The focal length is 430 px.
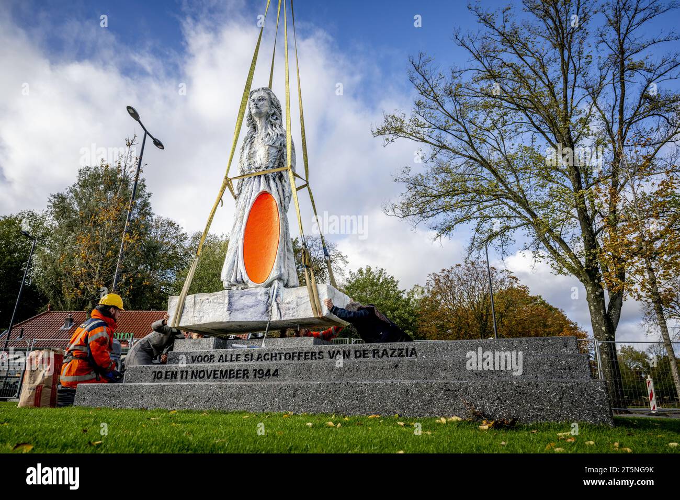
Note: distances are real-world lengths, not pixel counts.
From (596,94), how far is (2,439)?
58.8 feet

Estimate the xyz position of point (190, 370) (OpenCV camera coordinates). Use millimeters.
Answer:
(-2680, 2156, 7672)

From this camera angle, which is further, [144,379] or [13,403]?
[13,403]

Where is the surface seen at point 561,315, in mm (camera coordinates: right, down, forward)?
(22653, 6675, 43969)

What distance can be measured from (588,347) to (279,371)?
9584mm

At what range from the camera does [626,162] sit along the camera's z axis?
13.7 m

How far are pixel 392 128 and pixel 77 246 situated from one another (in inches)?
912

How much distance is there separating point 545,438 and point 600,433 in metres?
0.82

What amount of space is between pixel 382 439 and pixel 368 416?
1767 mm

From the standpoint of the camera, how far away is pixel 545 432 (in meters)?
4.50

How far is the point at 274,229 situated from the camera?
31.7 ft

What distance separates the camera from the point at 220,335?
9625 millimetres

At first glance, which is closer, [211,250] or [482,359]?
[482,359]

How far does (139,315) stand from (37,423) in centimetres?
2828

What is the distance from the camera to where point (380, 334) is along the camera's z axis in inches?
304

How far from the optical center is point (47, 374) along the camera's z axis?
7.83 meters

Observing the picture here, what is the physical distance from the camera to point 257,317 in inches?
339

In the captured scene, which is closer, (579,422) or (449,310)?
(579,422)

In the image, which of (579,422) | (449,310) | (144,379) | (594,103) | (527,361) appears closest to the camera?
(579,422)

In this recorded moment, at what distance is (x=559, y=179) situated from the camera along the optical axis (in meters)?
15.1

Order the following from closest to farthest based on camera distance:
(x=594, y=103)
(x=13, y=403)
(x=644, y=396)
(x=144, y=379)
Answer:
(x=144, y=379) → (x=13, y=403) → (x=644, y=396) → (x=594, y=103)

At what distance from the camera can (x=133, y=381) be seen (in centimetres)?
798
